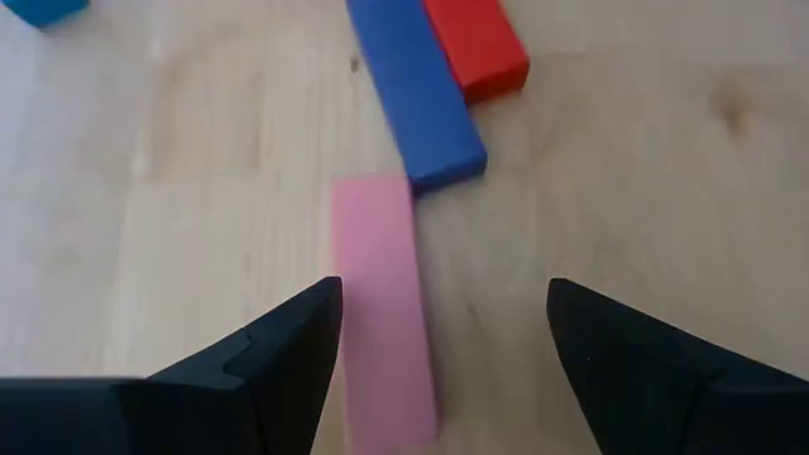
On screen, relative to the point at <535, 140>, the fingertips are lower.
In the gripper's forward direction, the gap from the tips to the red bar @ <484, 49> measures 2 inches.
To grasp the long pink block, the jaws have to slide left.
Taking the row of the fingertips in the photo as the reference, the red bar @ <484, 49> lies above it.
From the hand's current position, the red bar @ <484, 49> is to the right.
